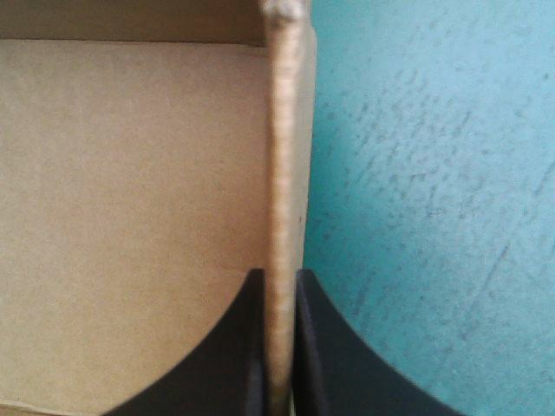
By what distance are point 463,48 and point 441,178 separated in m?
0.065

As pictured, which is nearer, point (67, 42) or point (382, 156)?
point (67, 42)

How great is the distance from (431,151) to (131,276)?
0.508 feet

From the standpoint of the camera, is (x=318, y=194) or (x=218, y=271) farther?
(x=318, y=194)

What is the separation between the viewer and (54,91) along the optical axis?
179 mm

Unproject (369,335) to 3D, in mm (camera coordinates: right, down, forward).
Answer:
(48, 76, 221)

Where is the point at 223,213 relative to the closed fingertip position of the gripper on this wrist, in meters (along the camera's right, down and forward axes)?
(-0.024, -0.021, 0.057)

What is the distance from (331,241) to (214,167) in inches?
3.18

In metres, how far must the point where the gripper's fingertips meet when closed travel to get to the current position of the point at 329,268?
0.106

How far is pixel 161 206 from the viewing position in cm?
18.3

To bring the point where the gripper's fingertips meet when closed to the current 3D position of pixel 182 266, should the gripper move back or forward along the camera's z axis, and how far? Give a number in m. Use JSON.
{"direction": "forward", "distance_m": 0.065}

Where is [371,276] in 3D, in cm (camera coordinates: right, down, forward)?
(4.9, 4.5, 22.0)

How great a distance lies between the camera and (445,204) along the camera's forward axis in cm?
21.3

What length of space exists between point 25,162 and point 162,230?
67 millimetres

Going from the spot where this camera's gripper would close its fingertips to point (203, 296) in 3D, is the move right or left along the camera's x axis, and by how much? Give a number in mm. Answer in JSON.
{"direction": "left", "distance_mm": 33}

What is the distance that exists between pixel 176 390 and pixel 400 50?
197 mm

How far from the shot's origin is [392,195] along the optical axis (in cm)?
21.8

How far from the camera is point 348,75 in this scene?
0.725 feet

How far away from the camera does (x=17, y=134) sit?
18.5 cm

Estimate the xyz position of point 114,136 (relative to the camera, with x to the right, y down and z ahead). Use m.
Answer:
(-0.067, -0.021, 0.179)

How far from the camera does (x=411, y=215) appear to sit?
21.6 centimetres

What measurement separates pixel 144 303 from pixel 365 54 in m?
0.162

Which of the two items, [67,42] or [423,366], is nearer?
[67,42]

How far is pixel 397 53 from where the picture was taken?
0.216 meters

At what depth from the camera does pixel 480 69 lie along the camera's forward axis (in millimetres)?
210
